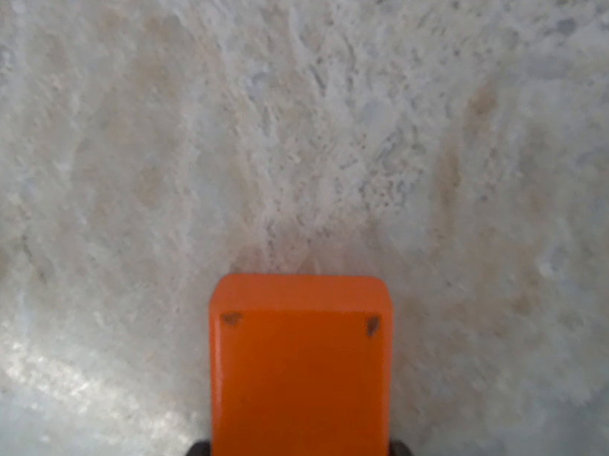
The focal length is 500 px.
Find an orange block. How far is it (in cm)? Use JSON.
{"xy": [301, 331], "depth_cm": 7.8}
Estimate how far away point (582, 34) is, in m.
0.083
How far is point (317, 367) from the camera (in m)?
0.079
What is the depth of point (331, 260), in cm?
9.1
